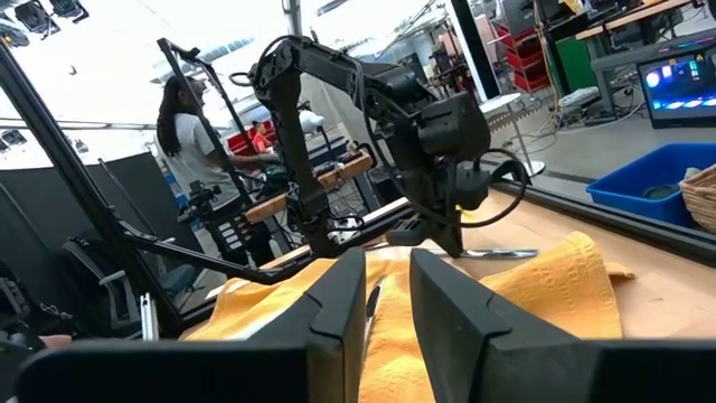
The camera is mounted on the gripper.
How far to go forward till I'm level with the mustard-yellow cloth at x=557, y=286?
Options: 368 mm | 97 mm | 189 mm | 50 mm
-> 189 mm
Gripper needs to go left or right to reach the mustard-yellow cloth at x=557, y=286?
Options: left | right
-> right
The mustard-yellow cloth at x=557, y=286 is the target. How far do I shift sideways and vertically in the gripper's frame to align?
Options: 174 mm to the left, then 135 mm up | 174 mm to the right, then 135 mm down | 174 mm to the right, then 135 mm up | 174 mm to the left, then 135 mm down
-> 174 mm to the right, then 135 mm down
